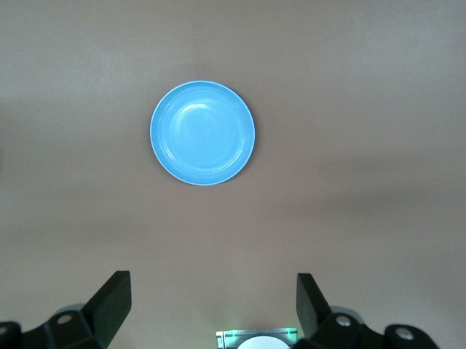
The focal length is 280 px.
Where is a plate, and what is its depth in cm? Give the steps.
Location: (202, 131)
Edge pixels: (150, 133), (254, 133)
Size in pixels = 254 − 150 = 104 px
Real size ≈ 20.0 cm
Depth = focal length × real size / size in pixels = 280 × 20.0 / 104 = 53.8 cm
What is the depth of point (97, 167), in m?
0.58
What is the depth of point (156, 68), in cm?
52.8
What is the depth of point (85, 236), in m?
0.62
